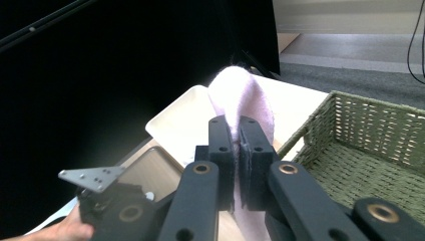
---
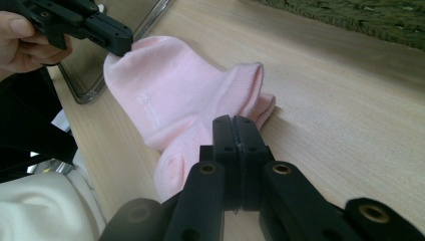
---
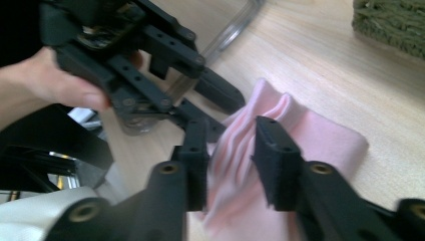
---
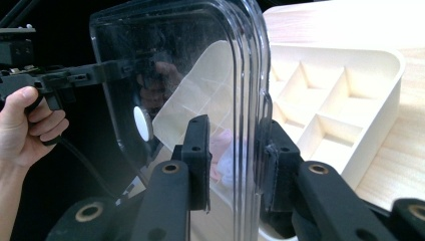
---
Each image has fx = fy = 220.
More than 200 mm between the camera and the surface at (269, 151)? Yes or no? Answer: No
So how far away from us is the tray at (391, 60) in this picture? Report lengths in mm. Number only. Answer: 193
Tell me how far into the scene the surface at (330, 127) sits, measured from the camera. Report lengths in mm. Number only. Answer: 236
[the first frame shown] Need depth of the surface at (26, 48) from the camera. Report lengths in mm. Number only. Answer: 1013
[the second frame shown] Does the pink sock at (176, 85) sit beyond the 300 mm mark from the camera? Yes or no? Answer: No
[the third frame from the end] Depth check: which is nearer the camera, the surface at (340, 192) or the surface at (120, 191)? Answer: surface at (340, 192)
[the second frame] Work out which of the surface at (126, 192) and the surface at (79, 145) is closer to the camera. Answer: surface at (126, 192)
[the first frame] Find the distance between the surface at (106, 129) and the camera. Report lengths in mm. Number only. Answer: 1377
